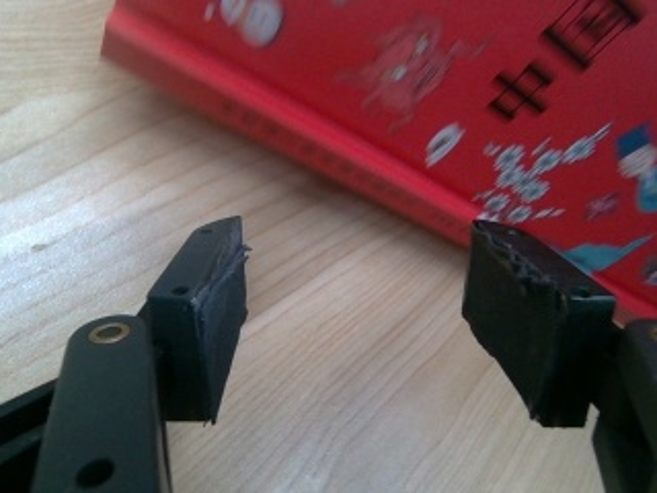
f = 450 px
**closest to cam between pixel (506, 210) and pixel (183, 91)?**
pixel (183, 91)

**Need the farther of pixel (230, 403) and pixel (241, 136) from the camera.**
pixel (241, 136)

**Is pixel (586, 81) less than 200 millimetres away from where the picture was taken? Return a boolean.**
true

**how far away is pixel (405, 413) from pixel (183, 91)
Give it in millimeters. No need to be exact. Don't use digits.**
one hundred fourteen millimetres

**How much distance separates the camera from pixel (602, 132)? Give it in millimeters. No need to be exact. Don't use digits.**
one hundred twenty-five millimetres

**I'd like the distance from the camera to pixel (405, 413). Give it in millimeters. No need to be exact. Don't use digits.**
one hundred forty-two millimetres

